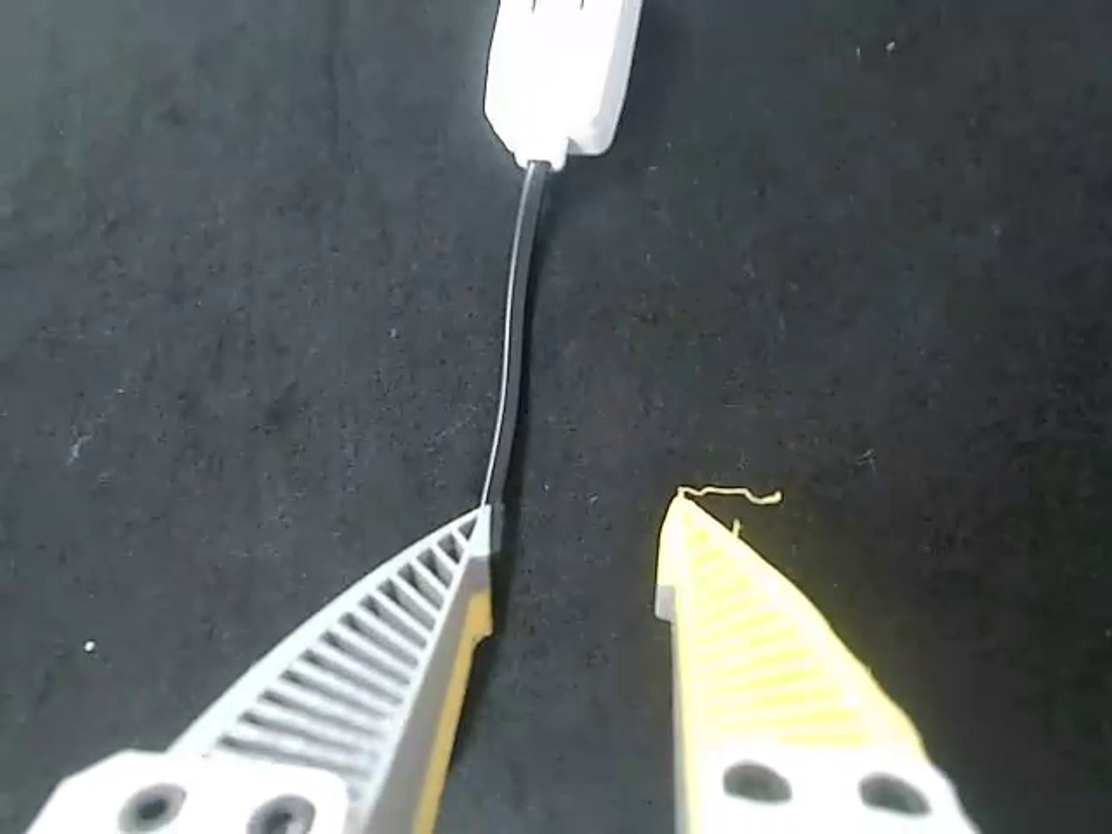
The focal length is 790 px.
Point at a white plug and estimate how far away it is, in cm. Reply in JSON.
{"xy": [562, 52], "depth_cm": 17.9}
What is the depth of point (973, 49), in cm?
17.6
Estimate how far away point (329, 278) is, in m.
0.20
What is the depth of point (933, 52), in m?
0.18
